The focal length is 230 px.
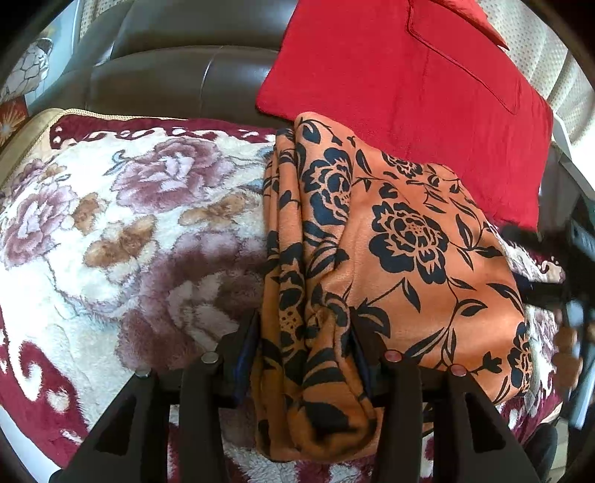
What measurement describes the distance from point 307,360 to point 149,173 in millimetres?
226

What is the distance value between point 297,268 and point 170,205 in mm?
129

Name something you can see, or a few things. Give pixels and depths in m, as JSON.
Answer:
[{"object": "fluffy cream-and-maroon rose-pattern blanket", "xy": [123, 237], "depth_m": 0.141}, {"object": "bright red square cushion", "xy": [416, 93], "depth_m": 0.320}]

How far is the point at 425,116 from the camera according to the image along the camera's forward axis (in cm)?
34.0

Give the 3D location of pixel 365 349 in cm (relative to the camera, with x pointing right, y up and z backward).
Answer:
(2.7, -3.7, -8.0)

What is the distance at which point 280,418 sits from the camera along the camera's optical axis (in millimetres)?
77

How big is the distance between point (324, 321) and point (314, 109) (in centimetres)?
35.3

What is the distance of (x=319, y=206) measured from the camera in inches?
4.92

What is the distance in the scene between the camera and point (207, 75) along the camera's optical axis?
285 millimetres

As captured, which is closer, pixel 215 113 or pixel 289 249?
pixel 289 249

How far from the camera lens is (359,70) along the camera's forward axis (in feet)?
0.987

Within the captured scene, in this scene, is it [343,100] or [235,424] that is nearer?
[235,424]

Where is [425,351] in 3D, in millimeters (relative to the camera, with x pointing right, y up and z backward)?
(69, -52, -99)

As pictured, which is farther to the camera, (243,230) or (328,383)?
(243,230)

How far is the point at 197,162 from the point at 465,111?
541mm

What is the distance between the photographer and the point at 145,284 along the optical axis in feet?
0.410

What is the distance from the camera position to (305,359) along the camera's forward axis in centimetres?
8.8

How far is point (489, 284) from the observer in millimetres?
125
